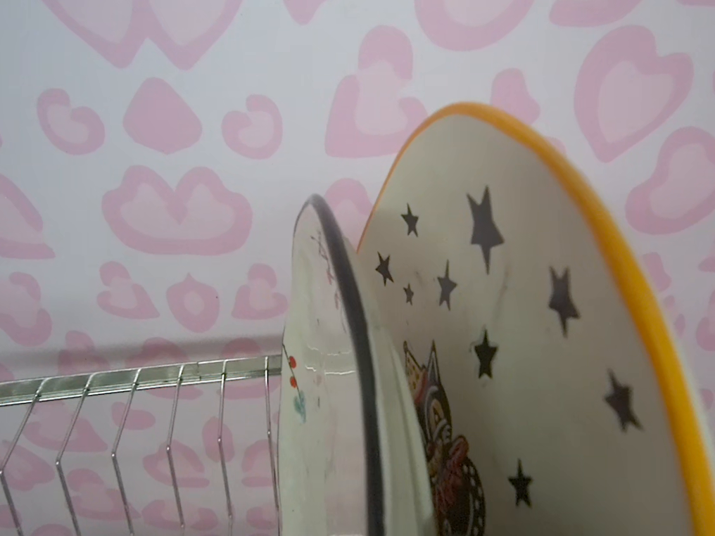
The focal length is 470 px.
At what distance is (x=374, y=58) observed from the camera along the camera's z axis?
30.0 cm

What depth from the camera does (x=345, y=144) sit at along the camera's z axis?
0.322 meters

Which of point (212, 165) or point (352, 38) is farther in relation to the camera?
point (212, 165)

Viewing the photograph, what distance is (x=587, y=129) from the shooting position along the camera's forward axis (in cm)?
31.4

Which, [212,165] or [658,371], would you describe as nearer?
[658,371]

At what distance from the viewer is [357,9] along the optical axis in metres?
0.288

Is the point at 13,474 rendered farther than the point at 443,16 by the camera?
Yes

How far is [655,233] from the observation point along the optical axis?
1.135 feet

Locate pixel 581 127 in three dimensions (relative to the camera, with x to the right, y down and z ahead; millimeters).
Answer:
(150, -87, 314)

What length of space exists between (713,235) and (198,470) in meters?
0.484

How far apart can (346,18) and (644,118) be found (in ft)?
0.666

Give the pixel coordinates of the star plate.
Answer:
(546, 347)

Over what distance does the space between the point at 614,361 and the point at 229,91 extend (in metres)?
0.291

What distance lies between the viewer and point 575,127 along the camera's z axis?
31.4 cm

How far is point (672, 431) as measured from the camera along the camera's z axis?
6.1cm

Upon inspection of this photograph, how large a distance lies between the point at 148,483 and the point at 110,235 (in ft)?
0.821

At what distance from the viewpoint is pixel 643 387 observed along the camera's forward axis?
0.066 m

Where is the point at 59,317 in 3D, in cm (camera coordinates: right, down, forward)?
(-23.5, 3.8, 38.0)
